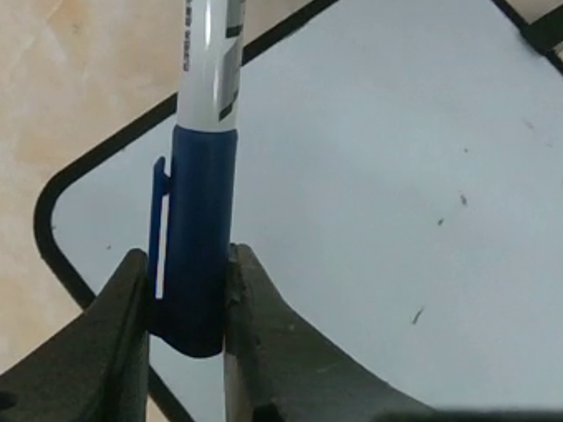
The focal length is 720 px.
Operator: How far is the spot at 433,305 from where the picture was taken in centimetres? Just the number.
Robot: 24.9
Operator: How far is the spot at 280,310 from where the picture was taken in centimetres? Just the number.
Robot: 10.7
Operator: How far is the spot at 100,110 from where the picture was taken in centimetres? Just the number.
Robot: 40.4
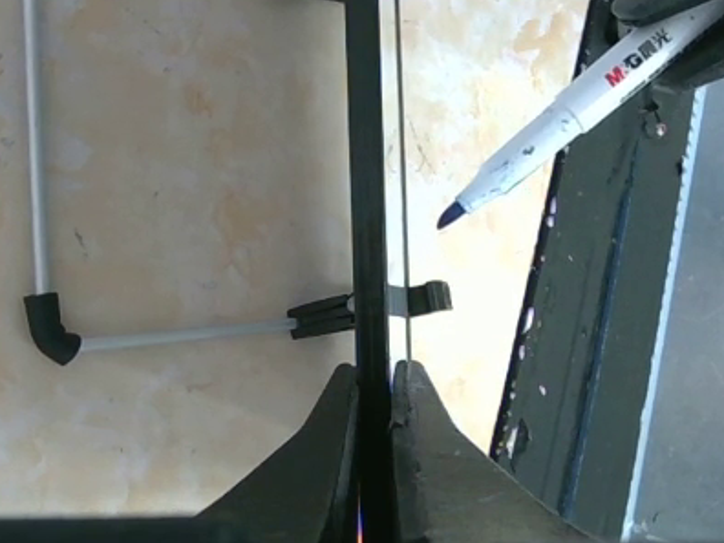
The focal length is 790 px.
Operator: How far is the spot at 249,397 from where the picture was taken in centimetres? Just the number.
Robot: 31.7
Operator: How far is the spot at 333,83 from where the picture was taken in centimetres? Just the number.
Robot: 35.1
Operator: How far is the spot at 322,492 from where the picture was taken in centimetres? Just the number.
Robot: 8.5
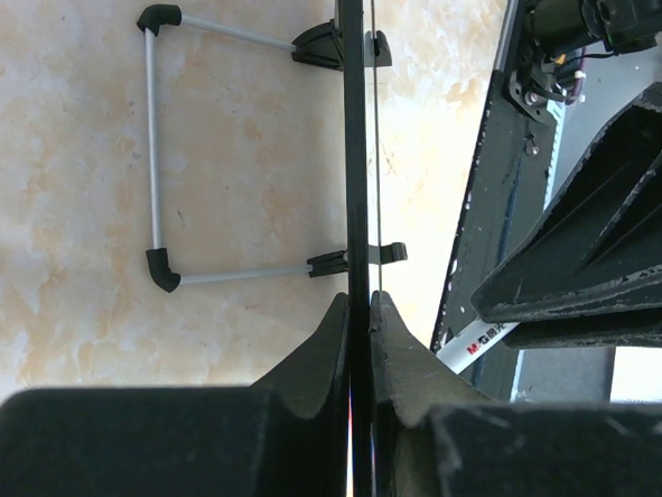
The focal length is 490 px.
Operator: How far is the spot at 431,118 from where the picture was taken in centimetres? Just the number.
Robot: 41.3
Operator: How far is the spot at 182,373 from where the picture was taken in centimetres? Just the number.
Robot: 28.1
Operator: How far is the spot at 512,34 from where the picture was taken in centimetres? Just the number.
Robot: 48.3
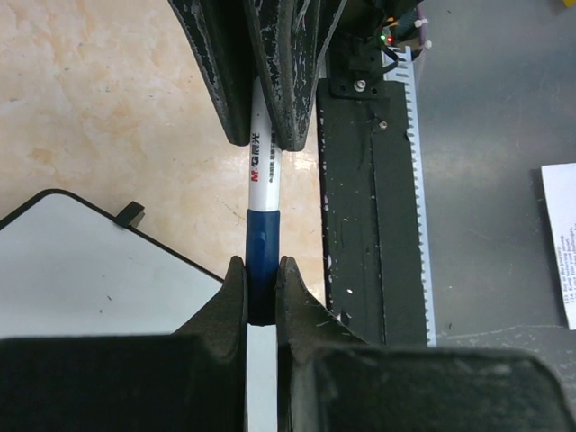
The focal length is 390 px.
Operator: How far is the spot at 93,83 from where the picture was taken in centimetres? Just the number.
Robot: 36.7
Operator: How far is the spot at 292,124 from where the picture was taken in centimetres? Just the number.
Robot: 11.2
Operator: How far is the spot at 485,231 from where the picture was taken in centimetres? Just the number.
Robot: 49.4
